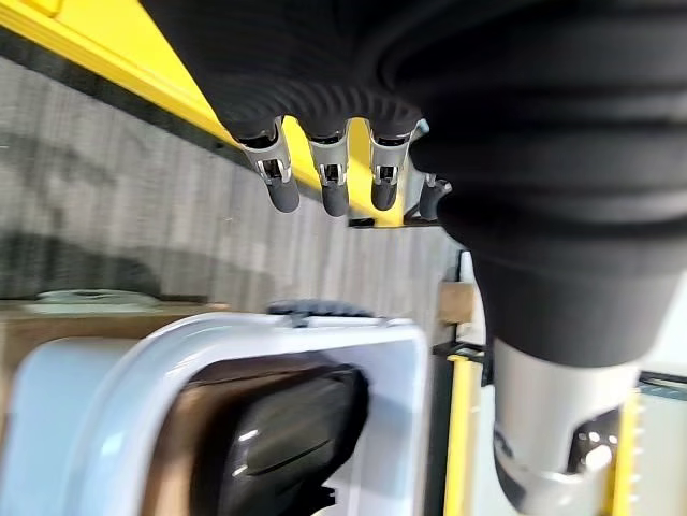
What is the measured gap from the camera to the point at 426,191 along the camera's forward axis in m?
0.15

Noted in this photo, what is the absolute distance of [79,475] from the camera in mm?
181

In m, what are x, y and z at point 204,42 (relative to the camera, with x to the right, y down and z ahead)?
(-0.029, -0.046, 0.066)

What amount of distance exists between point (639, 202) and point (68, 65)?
66.6cm

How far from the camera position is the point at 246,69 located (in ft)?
0.23

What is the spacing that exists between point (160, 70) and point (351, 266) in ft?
2.38

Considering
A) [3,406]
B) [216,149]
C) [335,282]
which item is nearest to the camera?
[3,406]

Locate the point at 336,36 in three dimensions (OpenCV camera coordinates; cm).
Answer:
(-0.2, -4.2, 5.9)

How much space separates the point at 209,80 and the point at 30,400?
1.051 feet

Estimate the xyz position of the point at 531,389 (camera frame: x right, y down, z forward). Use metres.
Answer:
(0.036, 0.023, 0.068)

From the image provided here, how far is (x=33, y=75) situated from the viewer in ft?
1.42

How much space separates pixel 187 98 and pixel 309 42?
0.46m

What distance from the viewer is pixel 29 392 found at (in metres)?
0.27

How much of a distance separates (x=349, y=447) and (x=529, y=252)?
464mm

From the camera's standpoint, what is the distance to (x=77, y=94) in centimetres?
47.4

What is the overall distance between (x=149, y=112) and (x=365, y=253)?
71.6 centimetres

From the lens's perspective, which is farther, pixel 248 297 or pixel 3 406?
pixel 248 297

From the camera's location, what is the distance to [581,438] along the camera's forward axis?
0.07 metres

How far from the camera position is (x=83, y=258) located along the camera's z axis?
18.95 inches

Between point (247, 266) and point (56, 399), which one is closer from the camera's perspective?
point (56, 399)

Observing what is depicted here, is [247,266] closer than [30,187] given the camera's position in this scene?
No

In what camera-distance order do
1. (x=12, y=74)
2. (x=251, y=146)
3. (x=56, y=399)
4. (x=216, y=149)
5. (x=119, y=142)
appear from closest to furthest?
1. (x=251, y=146)
2. (x=56, y=399)
3. (x=12, y=74)
4. (x=119, y=142)
5. (x=216, y=149)

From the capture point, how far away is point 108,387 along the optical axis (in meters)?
0.20
